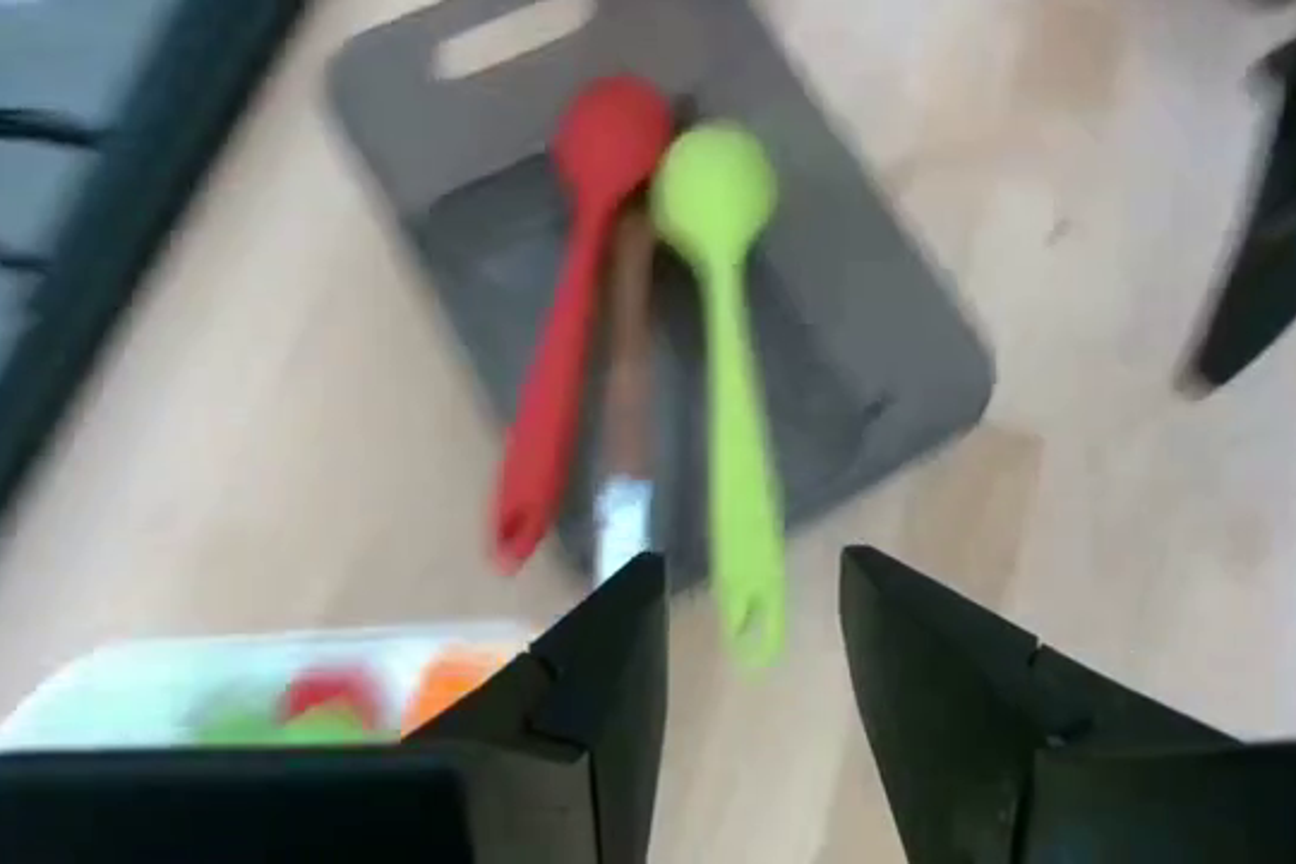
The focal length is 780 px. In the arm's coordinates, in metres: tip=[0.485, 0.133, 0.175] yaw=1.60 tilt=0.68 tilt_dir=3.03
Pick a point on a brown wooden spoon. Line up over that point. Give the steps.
Brown wooden spoon: at (630, 286)
Spot straight below the gripper: (653, 650)
Gap right in the image: about -0.012 m
Gap up in the image: about 0.110 m
Image right, in the arm's axes = (cos(yaw), sin(yaw)) = (cos(1.60), sin(1.60)) = (-0.029, 1.000)
Image up, in the arm's axes = (-sin(yaw), cos(yaw)) = (-1.000, -0.029)
Move = gap right * image right + gap up * image up = -0.012 * (-0.029, 1.000) + 0.110 * (-1.000, -0.029) = (-0.110, -0.015) m
Target = tip + move = (0.485, 0.133) + (-0.110, -0.015) = (0.375, 0.118) m
Length of the move = sqrt((-0.110)^2 + (-0.015)^2) = 0.111 m
Lined up already (within 0.02 m)? 0.111 >= 0.02, so no
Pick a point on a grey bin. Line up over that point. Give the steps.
Grey bin: at (877, 274)
Spot straight below the gripper: (653, 650)
Gap right in the image: about 0.088 m
Gap up in the image: about 0.144 m
Image right, in the arm's axes = (cos(yaw), sin(yaw)) = (cos(1.60), sin(1.60)) = (-0.029, 1.000)
Image up, in the arm's axes = (-sin(yaw), cos(yaw)) = (-1.000, -0.029)
Move = gap right * image right + gap up * image up = 0.088 * (-0.029, 1.000) + 0.144 * (-1.000, -0.029) = (-0.147, 0.084) m
Target = tip + move = (0.485, 0.133) + (-0.147, 0.084) = (0.338, 0.217) m
Length of the move = sqrt((-0.147)^2 + 0.084^2) = 0.169 m
Lined up already (within 0.02 m)? 0.169 >= 0.02, so no
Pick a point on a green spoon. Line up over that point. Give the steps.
Green spoon: at (728, 411)
Spot straight below the gripper: (653, 650)
Gap right in the image: about 0.014 m
Gap up in the image: about 0.059 m
Image right, in the arm's axes = (cos(yaw), sin(yaw)) = (cos(1.60), sin(1.60)) = (-0.029, 1.000)
Image up, in the arm's axes = (-sin(yaw), cos(yaw)) = (-1.000, -0.029)
Move = gap right * image right + gap up * image up = 0.014 * (-0.029, 1.000) + 0.059 * (-1.000, -0.029) = (-0.059, 0.012) m
Target = tip + move = (0.485, 0.133) + (-0.059, 0.012) = (0.426, 0.145) m
Length of the move = sqrt((-0.059)^2 + 0.012^2) = 0.060 m
Lined up already (within 0.02 m)? 0.060 >= 0.02, so no
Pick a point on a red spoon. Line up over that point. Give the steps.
Red spoon: at (555, 361)
Spot straight below the gripper: (653, 650)
Gap right in the image: about -0.034 m
Gap up in the image: about 0.076 m
Image right, in the arm's axes = (cos(yaw), sin(yaw)) = (cos(1.60), sin(1.60)) = (-0.029, 1.000)
Image up, in the arm's axes = (-sin(yaw), cos(yaw)) = (-1.000, -0.029)
Move = gap right * image right + gap up * image up = -0.034 * (-0.029, 1.000) + 0.076 * (-1.000, -0.029) = (-0.075, -0.036) m
Target = tip + move = (0.485, 0.133) + (-0.075, -0.036) = (0.410, 0.097) m
Length of the move = sqrt((-0.075)^2 + (-0.036)^2) = 0.083 m
Lined up already (within 0.02 m)? 0.083 >= 0.02, so no
